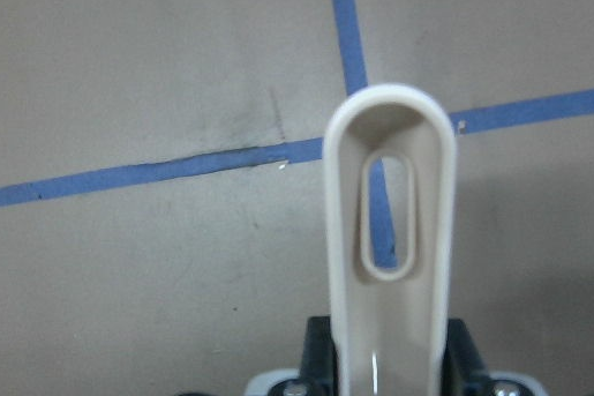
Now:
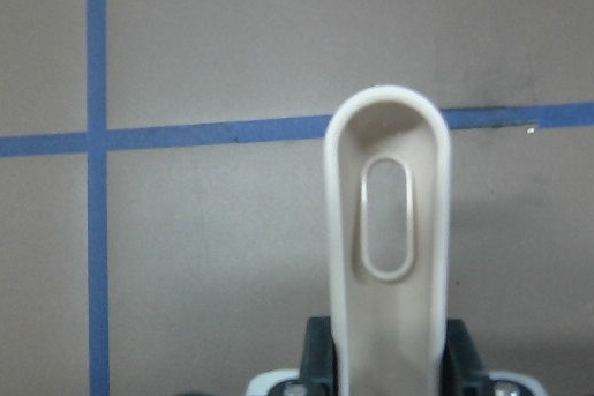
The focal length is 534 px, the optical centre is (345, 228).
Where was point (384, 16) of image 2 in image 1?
[149, 71]
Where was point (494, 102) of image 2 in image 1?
[249, 143]
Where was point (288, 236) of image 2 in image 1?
[92, 280]
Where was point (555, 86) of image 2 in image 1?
[299, 123]
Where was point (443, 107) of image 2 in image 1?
[207, 152]
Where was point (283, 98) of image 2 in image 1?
[73, 156]
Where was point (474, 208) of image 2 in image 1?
[241, 242]
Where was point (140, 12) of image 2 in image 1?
out of view
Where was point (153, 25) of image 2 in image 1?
out of view
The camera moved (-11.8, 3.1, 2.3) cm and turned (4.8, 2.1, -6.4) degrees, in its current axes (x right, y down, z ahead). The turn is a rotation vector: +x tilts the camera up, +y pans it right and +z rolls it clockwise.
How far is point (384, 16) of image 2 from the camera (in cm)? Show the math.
Match in image 1: (149, 71)
Lens distortion: small
With the camera's turn undone = (149, 71) rotated by (-4.8, -2.1, 6.4) degrees = (147, 95)
Disparity in x = 147 − 384 = -237 px
Pixels from centre = 147 − 345 = -198 px
Depth = (focal length × move right − pixels from centre × move ahead) ÷ disparity = (534 × (-11.8) − (-198) × 2.3) ÷ (-237) = (-6301.2 − (-455.4)) ÷ (-237) = -5845.8 ÷ (-237) = 24.7 cm
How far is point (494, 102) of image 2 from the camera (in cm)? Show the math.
Match in image 1: (249, 143)
Lens distortion: small
With the camera's turn undone = (249, 143) rotated by (-4.8, -2.1, 6.4) degrees = (237, 177)
Disparity in x = 237 − 494 = -257 px
Pixels from centre = 237 − 345 = -108 px
Depth = (focal length × move right − pixels from centre × move ahead) ÷ disparity = (534 × (-11.8) − (-108) × 2.3) ÷ (-257) = (-6301.2 − (-248.4)) ÷ (-257) = -6052.8 ÷ (-257) = 23.6 cm
